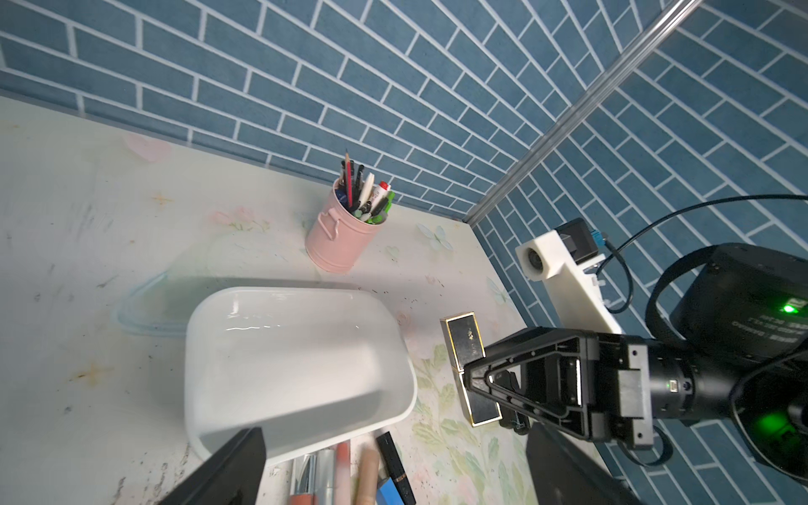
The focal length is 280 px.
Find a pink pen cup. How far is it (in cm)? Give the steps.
Position in the image: (338, 239)
Opposite edges: (317, 215), (363, 249)
Size in pixels = √((363 − 317)² + (249 − 215)²) = 57 px
Actual size ≈ 8.5 cm
Depth = focal length × actual size / size in pixels = 280 × 8.5 / 57 = 41.8 cm
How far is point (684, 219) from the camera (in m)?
0.560
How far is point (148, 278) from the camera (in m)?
0.315
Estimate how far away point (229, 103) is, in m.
0.447
